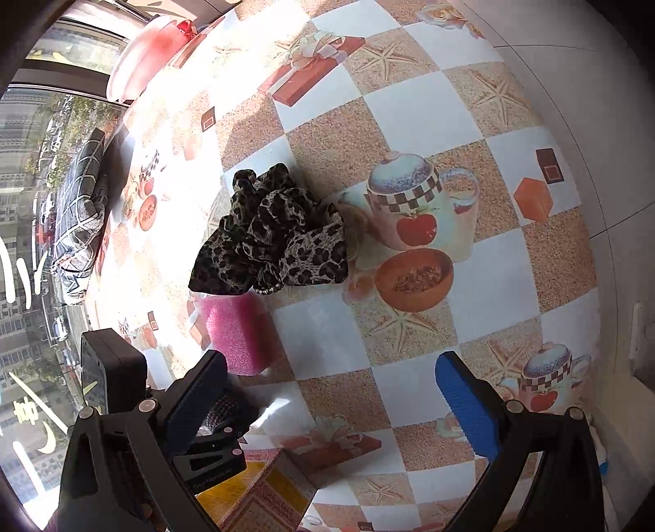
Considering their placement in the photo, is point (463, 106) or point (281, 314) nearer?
point (463, 106)

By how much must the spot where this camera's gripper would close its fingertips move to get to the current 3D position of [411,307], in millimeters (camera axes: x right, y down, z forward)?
(53, -18, 33)

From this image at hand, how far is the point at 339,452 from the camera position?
19.9cm

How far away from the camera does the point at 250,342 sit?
19.0 centimetres

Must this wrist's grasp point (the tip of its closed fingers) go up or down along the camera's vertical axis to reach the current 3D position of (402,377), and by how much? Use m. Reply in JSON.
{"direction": "down", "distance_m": 0.035}

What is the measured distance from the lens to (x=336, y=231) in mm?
142

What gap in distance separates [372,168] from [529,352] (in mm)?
173

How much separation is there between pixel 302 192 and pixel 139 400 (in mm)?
159

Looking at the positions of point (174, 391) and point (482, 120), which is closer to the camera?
point (174, 391)

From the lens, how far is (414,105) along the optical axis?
0.138 m

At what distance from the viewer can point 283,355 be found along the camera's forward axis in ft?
0.658

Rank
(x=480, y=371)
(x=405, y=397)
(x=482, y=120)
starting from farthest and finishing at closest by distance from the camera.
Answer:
(x=405, y=397), (x=480, y=371), (x=482, y=120)

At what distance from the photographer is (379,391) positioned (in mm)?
177

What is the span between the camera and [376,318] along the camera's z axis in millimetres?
171

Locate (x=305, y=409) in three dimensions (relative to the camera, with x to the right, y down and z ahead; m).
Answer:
(-0.022, 0.114, 0.201)

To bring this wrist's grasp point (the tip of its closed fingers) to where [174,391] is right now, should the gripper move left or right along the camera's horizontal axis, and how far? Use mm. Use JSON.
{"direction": "left", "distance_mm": 58}

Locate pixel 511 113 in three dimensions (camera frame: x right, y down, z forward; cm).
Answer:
(12.8, -11.7, 11.4)

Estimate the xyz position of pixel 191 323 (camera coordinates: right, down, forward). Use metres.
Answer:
(-0.145, 0.045, 0.233)

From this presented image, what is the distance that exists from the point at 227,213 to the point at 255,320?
94 millimetres

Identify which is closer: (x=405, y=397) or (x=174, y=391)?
(x=174, y=391)

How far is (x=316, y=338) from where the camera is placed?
0.188 m

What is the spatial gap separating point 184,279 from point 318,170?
170 mm

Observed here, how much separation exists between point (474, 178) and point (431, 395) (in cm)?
15.6

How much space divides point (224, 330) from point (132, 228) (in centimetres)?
22.0

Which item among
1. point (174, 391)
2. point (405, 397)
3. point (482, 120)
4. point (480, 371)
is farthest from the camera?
point (405, 397)

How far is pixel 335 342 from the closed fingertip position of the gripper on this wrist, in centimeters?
5.5

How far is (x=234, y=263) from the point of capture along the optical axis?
162mm
